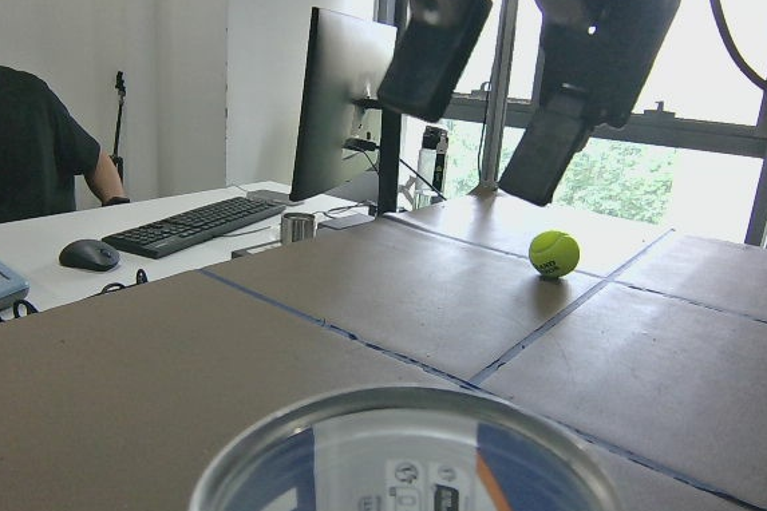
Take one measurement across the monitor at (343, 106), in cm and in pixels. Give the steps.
Actual size ~ 31.3 cm
Opposite edges: (334, 187), (354, 17)
Apparent size = sqrt((354 - 334)**2 + (187 - 17)**2) = 171 px
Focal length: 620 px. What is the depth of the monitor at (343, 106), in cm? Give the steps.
Depth = focal length * actual size / apparent size = 620 * 31.3 / 171 = 113.5 cm
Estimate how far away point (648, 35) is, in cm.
27.5
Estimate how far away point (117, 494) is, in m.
0.403
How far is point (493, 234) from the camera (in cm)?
106.1
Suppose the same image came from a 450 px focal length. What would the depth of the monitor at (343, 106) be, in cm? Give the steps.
Depth = focal length * actual size / apparent size = 450 * 31.3 / 171 = 82.4 cm
